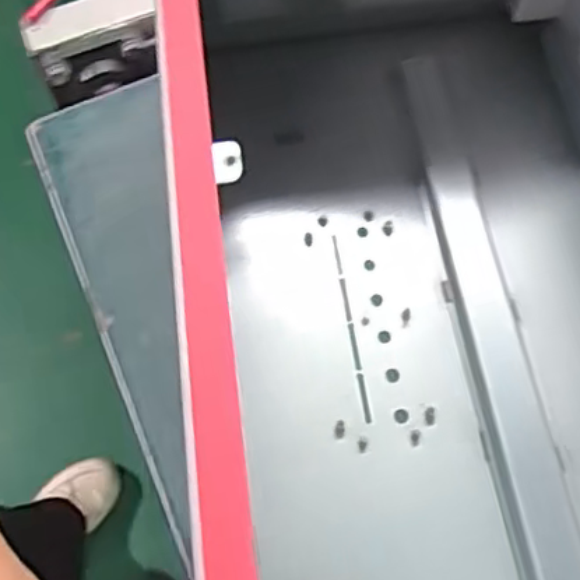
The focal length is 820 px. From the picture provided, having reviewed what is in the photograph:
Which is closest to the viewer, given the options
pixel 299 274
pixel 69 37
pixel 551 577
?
pixel 551 577

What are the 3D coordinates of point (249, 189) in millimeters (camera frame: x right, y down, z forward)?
(-33, -83, 660)

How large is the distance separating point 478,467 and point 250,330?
17.8 centimetres

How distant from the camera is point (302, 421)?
1.928 ft

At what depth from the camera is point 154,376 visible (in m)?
0.593

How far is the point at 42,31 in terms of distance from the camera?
0.690 metres

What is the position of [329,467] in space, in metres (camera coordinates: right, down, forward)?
(0.025, 0.112, 0.577)

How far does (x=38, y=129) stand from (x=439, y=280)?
34.7 centimetres

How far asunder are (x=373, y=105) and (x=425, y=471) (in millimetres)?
290

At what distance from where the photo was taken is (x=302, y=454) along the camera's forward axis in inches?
22.88

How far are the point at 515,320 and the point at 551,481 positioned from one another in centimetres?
10.5

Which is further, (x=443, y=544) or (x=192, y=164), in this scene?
(x=192, y=164)

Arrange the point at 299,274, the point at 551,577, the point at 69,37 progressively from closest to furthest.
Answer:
the point at 551,577 < the point at 299,274 < the point at 69,37

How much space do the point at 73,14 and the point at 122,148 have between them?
0.463ft

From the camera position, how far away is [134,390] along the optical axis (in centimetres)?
59.8

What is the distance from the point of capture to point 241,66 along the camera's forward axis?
0.697 meters

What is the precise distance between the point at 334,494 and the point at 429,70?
1.127 feet

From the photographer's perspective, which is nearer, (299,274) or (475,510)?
(475,510)

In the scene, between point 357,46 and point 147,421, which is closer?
point 147,421

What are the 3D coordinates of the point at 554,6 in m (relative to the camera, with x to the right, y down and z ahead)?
(0.205, -0.219, 0.609)

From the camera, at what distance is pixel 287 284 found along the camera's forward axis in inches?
24.45

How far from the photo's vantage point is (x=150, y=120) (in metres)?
0.669

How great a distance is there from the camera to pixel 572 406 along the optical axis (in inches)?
24.97
